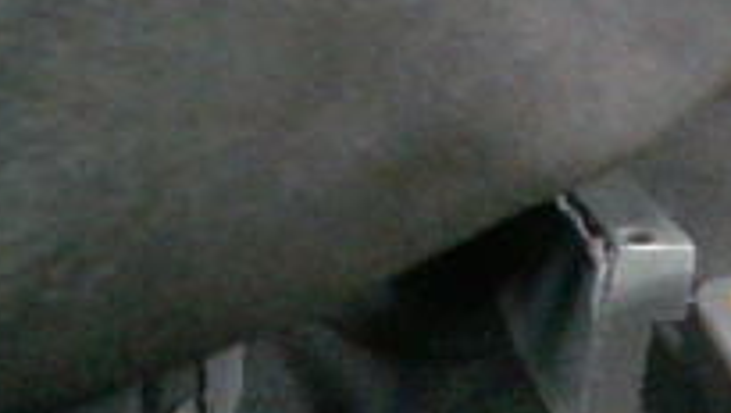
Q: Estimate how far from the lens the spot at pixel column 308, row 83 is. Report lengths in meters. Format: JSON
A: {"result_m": 0.061}
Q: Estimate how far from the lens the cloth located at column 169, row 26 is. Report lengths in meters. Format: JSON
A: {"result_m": 0.056}
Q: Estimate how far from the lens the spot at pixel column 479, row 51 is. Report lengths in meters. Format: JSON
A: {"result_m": 0.068}
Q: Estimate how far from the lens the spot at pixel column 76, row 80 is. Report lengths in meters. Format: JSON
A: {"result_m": 0.054}
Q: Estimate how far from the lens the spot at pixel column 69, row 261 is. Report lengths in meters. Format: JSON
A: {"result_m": 0.057}
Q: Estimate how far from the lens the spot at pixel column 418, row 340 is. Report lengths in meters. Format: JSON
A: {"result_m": 0.100}
